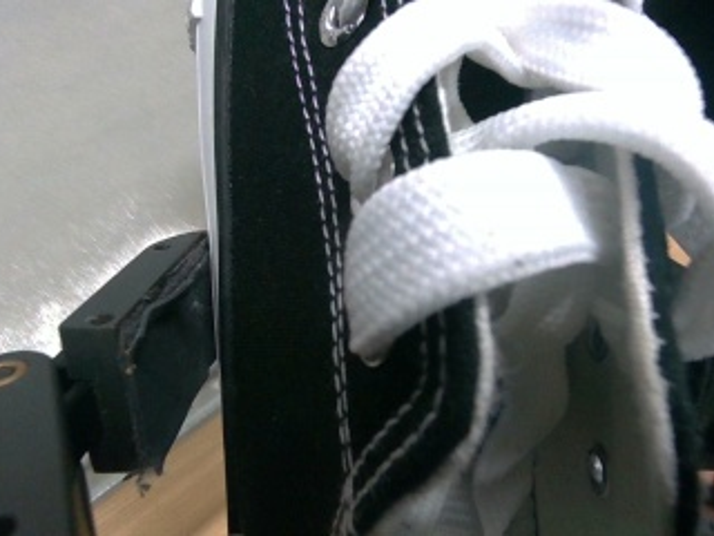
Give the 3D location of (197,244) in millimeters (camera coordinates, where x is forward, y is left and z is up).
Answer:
(97, 32, 5)

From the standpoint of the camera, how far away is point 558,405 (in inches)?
2.63

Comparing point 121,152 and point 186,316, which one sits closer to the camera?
point 186,316

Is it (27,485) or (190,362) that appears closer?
(27,485)

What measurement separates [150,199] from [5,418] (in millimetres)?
331

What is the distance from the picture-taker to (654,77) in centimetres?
6.2

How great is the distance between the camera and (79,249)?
1.120ft

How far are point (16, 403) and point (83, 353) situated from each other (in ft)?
0.03

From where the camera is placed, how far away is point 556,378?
0.07 m

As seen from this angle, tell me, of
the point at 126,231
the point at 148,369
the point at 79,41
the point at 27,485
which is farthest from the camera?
the point at 79,41

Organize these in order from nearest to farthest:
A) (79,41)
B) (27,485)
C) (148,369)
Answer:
(27,485) < (148,369) < (79,41)

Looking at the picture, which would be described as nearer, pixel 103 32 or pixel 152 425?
pixel 152 425

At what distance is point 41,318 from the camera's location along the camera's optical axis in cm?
32.2

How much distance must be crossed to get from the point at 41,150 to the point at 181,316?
351mm

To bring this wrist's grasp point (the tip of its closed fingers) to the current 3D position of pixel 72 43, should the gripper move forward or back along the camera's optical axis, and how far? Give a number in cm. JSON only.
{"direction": "forward", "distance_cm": 28.3}

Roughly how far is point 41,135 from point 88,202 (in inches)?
2.52

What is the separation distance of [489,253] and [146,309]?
0.05m

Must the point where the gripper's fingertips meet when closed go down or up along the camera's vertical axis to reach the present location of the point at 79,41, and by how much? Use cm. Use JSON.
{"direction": "up", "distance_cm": 17.8}

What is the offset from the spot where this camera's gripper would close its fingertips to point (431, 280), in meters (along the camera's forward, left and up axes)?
(-0.051, -0.002, -0.006)

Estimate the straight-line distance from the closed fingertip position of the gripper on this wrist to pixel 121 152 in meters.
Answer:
0.33

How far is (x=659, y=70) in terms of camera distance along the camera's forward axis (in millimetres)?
62

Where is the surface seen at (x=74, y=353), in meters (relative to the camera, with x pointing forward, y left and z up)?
(0.071, 0.041, -0.013)

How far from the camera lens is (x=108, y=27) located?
1.320 feet

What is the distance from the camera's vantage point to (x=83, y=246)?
34.3 centimetres

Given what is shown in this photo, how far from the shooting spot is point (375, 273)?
61 mm

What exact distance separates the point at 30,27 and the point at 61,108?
7.7 cm

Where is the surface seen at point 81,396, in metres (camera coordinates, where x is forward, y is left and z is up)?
(0.070, 0.040, -0.019)
